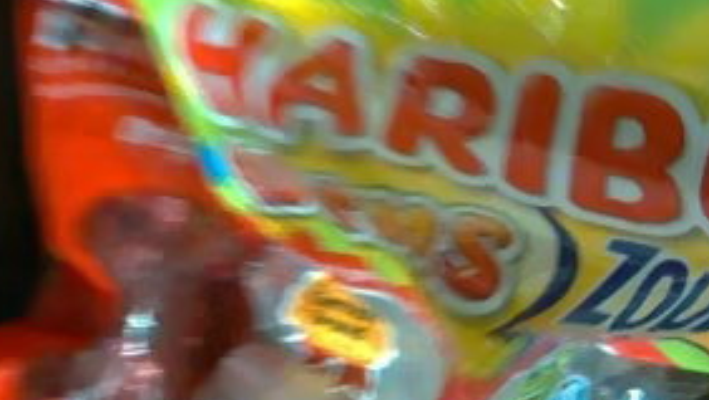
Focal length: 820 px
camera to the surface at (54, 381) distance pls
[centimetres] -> 18.7
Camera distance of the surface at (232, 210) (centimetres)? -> 17.9
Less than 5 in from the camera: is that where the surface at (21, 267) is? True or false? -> false
